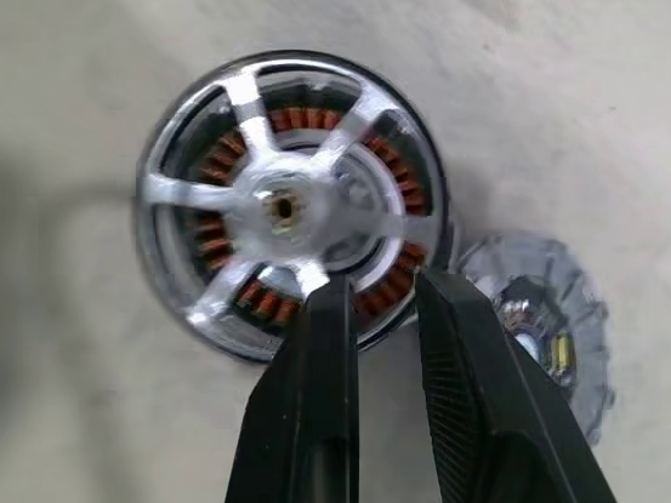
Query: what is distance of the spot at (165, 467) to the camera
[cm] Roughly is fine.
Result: Approximately 14 centimetres.
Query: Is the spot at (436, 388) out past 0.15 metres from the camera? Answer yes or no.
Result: No.
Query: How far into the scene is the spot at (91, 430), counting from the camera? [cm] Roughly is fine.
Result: Roughly 14 centimetres from the viewpoint.
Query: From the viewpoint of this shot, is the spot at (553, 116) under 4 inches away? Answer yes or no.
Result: No.
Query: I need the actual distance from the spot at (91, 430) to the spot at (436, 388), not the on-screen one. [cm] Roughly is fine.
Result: My estimate is 11 centimetres.
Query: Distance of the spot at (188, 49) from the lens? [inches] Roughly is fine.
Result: Looks like 7 inches.
